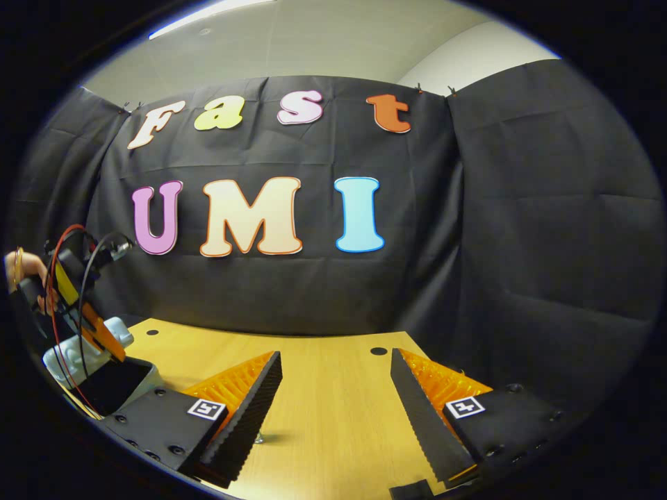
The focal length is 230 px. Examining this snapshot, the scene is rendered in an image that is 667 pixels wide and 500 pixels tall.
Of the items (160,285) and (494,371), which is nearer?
(494,371)

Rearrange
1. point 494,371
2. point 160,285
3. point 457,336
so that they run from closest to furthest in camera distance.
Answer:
point 494,371
point 160,285
point 457,336

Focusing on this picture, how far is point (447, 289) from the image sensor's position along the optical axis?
2.780ft

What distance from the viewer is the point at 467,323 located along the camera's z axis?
76.5 cm

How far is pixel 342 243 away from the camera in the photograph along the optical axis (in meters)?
0.780

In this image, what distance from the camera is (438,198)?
862mm

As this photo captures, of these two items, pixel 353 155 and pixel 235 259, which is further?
pixel 353 155

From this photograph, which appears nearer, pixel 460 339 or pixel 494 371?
pixel 494 371

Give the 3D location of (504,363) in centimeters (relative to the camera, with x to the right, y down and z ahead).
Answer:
(62.0, 46.3, 53.4)

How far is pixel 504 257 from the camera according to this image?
638 millimetres

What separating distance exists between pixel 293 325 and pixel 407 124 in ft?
3.605

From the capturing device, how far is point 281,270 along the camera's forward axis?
74.9 centimetres

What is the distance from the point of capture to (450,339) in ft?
2.763

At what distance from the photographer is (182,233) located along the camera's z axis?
2.341 feet

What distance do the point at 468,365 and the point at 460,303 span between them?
320mm

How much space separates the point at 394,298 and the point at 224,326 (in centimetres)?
65.9

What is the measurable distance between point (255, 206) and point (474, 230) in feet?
2.823

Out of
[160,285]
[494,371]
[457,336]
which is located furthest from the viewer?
[457,336]

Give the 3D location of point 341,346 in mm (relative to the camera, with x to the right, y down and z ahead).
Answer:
(26, 365, 690)

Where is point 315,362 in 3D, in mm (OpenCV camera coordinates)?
(-56, 376, 588)

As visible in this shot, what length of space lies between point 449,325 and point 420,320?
165 mm

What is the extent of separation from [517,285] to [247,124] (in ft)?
4.145

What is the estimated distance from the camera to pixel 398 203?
818 mm
